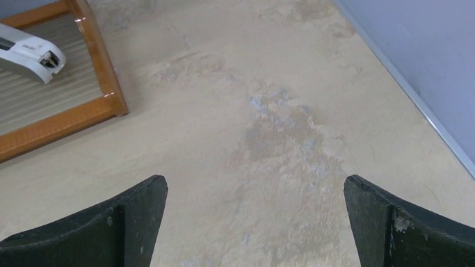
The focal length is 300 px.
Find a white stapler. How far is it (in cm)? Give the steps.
Pixel: (3, 46)
Edge pixels: (5, 68), (19, 30)
Apparent size = √((19 − 5)² + (68 − 30)²) = 40 px
True size ≈ 4.3 cm
Depth = focal length × true size / apparent size = 300 × 4.3 / 40 = 32.2 cm
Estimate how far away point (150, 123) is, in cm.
31.3
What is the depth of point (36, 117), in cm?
30.9
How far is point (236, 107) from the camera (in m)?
0.320
